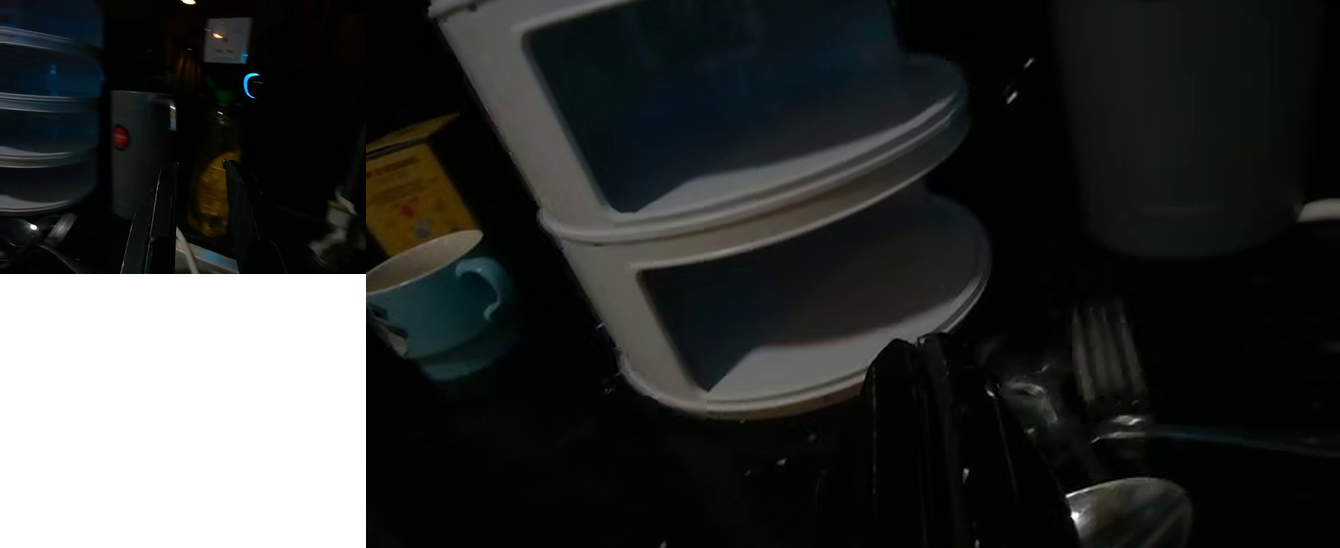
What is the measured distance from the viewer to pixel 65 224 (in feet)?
1.207

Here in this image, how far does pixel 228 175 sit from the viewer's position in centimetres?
10.4

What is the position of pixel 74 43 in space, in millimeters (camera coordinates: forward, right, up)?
(387, -183, 149)

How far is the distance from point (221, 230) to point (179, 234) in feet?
0.258

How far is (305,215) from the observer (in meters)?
0.421

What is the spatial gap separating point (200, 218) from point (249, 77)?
0.279 meters

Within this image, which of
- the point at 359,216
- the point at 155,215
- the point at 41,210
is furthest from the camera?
the point at 41,210

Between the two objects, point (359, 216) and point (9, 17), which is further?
point (9, 17)

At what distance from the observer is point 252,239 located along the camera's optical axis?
6.9 centimetres

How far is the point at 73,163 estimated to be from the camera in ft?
1.415

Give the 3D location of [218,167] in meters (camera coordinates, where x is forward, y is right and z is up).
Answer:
(0.415, 0.065, -0.065)

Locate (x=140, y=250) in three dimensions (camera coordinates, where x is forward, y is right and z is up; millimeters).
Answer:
(64, -12, -33)

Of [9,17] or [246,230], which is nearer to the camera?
[246,230]

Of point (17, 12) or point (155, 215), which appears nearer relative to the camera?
point (155, 215)

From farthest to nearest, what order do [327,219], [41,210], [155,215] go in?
[41,210] > [327,219] > [155,215]

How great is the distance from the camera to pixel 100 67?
1.672 ft

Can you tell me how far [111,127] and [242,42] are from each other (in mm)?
290

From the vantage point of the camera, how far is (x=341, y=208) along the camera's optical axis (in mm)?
341

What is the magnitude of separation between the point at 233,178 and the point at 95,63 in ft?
1.593

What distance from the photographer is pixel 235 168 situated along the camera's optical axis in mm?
98

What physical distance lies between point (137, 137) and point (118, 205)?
14.1 cm

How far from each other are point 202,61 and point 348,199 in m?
0.337

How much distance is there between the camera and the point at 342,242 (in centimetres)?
31.3
